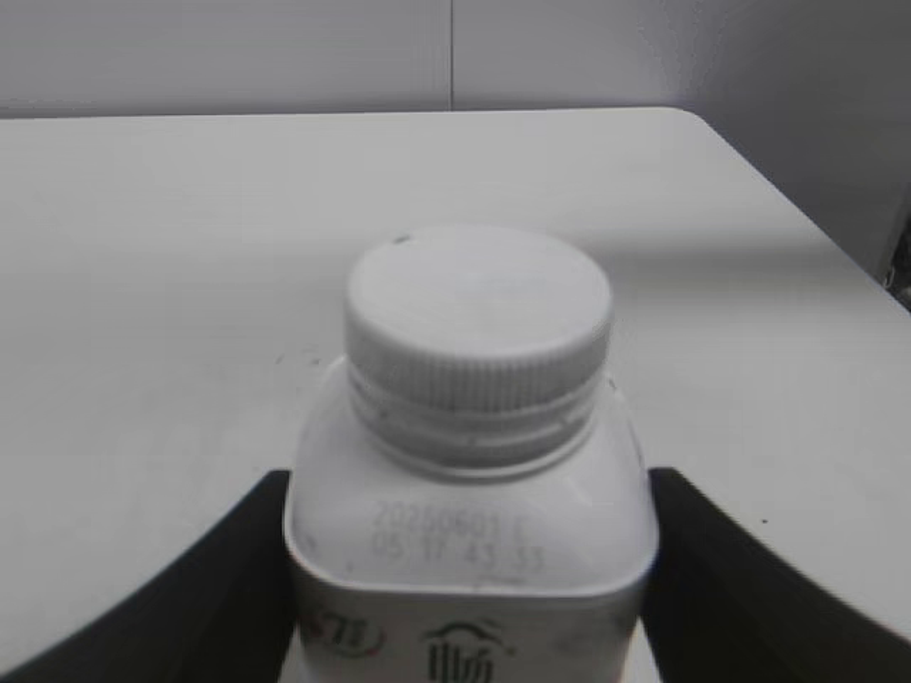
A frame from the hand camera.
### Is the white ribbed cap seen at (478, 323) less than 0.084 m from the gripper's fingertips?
yes

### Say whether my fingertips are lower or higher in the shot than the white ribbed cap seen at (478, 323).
lower

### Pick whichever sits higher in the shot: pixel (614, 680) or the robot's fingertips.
the robot's fingertips

